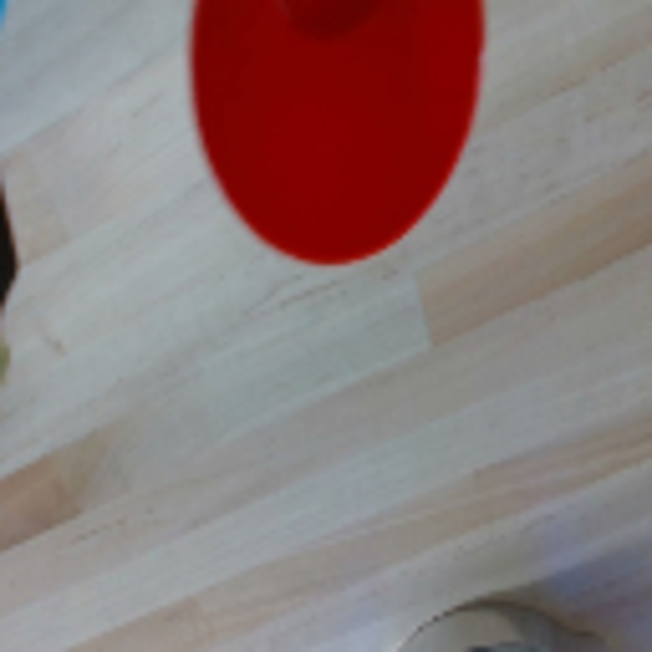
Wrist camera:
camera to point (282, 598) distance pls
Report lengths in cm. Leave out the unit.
38.3
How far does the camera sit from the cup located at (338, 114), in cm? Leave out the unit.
21.3
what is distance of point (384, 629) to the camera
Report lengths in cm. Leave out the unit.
40.0
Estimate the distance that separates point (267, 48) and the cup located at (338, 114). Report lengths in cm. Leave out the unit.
3.0
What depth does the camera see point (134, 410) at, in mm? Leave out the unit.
313
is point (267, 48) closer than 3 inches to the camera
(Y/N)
N
